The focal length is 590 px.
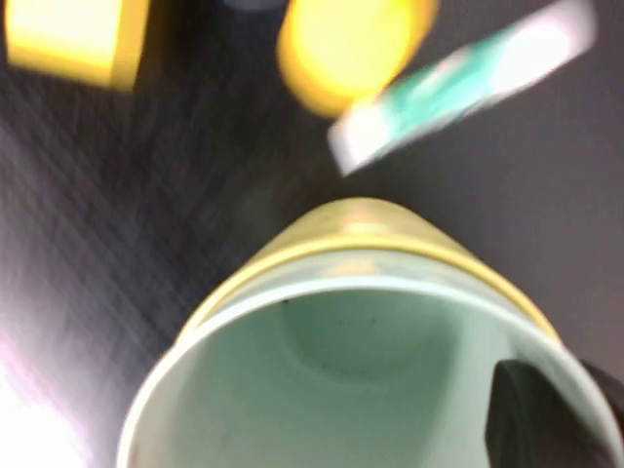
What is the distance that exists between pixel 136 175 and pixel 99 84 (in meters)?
0.043

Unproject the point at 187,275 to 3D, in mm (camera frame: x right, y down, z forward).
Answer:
(-55, 16, 279)

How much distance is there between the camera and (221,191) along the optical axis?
275mm

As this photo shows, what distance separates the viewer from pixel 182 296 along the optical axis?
28.0 cm

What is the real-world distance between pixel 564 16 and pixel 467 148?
0.249 feet

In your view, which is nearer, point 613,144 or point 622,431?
point 622,431

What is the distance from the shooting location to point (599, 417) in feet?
0.310

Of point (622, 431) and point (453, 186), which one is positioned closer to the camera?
point (622, 431)

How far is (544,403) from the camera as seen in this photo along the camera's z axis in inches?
3.71

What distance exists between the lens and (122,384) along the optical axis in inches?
11.21

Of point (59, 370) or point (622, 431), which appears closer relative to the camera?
point (622, 431)

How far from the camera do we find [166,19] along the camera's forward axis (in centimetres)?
26.1

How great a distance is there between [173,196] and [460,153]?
13.7 centimetres

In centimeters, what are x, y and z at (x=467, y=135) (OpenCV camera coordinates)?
(7.7, -5.0, 28.1)

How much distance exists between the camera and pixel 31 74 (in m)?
0.261

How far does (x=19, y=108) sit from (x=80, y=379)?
0.420ft

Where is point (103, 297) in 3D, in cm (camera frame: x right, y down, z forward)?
(-9.4, 2.7, 27.8)

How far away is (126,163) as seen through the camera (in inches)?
10.64

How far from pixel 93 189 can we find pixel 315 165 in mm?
103

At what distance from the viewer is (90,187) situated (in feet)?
0.888

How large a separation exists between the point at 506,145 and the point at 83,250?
0.674 feet
